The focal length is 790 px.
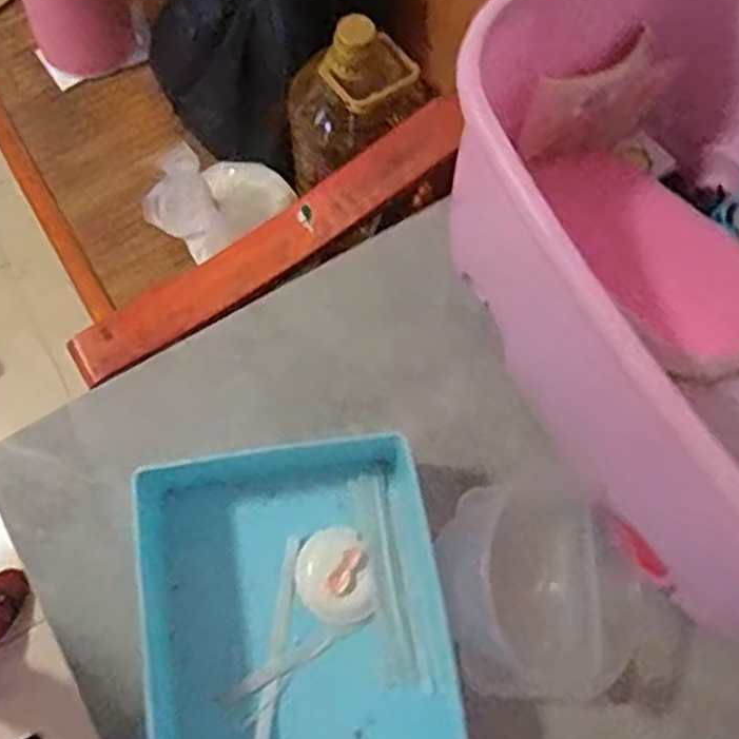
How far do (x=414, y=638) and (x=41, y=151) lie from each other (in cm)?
85.4

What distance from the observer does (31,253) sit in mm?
1379

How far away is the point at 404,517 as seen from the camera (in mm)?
721

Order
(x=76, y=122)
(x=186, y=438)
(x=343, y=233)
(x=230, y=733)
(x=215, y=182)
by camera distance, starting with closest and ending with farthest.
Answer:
(x=230, y=733), (x=186, y=438), (x=343, y=233), (x=215, y=182), (x=76, y=122)

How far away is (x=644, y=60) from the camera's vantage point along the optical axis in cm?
68.4

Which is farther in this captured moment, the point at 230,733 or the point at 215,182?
the point at 215,182

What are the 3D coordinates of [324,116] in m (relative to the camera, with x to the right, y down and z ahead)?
(-0.053, -0.291, 0.900)

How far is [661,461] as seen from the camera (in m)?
0.694

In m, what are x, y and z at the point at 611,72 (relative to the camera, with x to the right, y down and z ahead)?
(0.203, -0.252, 0.682)

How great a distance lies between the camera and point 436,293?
30.86 inches

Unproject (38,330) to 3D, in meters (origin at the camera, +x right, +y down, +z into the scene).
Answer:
(-0.595, -0.070, 1.369)

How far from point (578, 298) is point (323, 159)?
1.653ft

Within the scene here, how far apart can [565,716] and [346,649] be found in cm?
19.5

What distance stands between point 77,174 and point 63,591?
65.0 cm

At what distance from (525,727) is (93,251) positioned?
780 mm

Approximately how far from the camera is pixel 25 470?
0.711m

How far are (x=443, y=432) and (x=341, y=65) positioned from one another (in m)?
0.391

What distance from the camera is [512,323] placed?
75.7 centimetres

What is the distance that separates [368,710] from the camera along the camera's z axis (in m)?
0.675

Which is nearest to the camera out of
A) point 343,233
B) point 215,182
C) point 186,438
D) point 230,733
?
point 230,733

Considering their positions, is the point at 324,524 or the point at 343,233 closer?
the point at 324,524

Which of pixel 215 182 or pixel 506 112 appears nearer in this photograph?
pixel 506 112

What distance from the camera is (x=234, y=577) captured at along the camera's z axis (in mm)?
694
